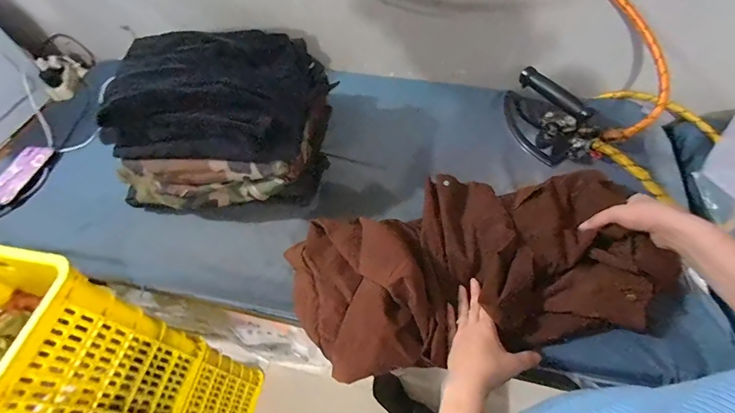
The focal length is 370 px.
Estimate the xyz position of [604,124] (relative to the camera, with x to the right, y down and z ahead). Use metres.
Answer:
(0.524, -0.181, 0.814)

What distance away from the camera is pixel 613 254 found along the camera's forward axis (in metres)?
0.53

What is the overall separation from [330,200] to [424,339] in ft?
1.06

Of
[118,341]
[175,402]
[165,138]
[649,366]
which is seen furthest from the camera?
[175,402]

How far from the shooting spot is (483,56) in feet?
2.67

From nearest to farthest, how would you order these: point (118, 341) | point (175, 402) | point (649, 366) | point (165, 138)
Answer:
point (649, 366) < point (165, 138) < point (118, 341) < point (175, 402)

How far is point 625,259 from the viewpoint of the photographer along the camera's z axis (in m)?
0.52

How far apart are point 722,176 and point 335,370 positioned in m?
0.74

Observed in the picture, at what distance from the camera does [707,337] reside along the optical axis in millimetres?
504

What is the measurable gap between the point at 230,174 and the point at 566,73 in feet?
2.39

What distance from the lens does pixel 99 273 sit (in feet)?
2.33

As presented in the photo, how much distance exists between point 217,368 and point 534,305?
857 mm

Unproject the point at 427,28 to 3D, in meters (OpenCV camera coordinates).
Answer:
(0.128, -0.380, 0.784)

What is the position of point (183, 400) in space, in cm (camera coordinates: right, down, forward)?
(-43.9, 46.3, 87.7)

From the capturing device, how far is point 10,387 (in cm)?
49.4

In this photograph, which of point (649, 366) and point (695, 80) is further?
point (695, 80)

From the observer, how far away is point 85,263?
71.0 cm

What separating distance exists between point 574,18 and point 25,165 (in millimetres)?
1235

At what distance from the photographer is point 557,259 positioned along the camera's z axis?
55.1cm

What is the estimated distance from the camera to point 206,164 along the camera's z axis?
0.61m

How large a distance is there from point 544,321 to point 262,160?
49.5 cm

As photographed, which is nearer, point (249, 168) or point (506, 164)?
point (249, 168)

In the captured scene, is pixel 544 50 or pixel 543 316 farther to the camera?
pixel 544 50
